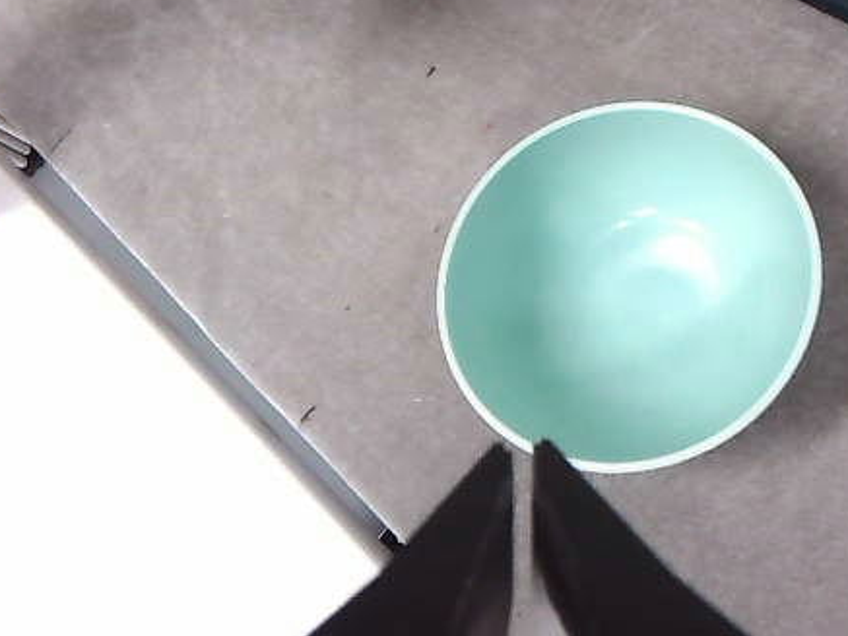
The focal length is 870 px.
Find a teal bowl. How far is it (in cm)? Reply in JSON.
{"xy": [629, 274], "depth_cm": 32.6}
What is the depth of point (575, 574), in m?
0.09
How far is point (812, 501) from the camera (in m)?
0.28
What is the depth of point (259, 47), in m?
0.43
